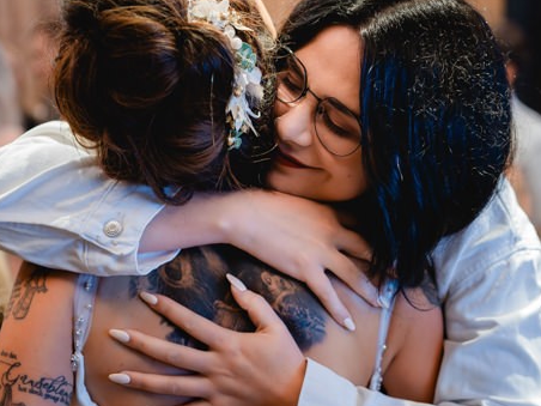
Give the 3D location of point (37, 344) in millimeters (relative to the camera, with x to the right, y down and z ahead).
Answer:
(-256, 156, 1086)

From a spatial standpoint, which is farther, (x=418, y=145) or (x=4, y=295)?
(x=4, y=295)

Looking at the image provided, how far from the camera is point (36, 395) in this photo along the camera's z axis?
3.55 ft

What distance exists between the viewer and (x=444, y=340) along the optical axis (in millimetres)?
1302

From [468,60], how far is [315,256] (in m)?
0.30

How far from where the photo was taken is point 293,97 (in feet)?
3.94

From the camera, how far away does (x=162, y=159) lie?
110 centimetres

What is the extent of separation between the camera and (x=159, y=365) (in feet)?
3.75

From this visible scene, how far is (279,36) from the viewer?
50.6 inches

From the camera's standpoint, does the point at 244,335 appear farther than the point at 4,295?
No

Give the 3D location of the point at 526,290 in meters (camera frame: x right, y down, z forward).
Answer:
(0.35, 0.12, 1.30)

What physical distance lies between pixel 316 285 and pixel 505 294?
0.28m

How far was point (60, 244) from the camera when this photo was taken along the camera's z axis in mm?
1083

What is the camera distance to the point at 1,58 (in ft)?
11.0

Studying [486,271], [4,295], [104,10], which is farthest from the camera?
[4,295]

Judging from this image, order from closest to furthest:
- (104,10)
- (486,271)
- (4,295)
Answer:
(104,10) → (486,271) → (4,295)

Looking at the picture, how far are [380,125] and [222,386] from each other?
1.17 feet

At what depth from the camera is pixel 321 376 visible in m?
1.16

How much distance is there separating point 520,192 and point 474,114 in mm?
2589

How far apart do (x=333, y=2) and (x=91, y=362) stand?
532mm

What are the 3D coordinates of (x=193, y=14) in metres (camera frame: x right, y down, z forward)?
(-0.08, -0.20, 1.05)

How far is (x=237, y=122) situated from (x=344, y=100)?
0.15 metres

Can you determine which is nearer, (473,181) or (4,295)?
(473,181)
